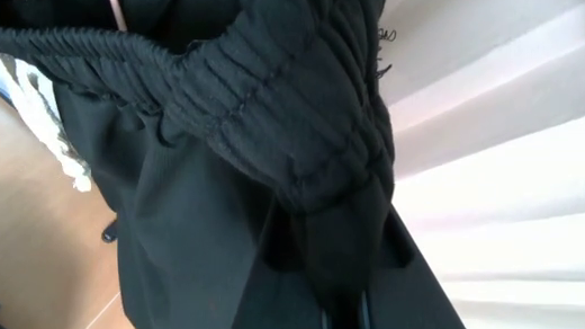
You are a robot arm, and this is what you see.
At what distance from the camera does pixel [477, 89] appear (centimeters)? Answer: 56.8 centimeters
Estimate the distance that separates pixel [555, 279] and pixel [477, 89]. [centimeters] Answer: 46.9 centimeters
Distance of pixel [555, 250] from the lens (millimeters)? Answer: 697 millimeters
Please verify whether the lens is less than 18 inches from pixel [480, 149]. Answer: no
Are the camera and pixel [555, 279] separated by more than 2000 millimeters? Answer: no
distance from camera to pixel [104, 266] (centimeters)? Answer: 102.3 centimeters
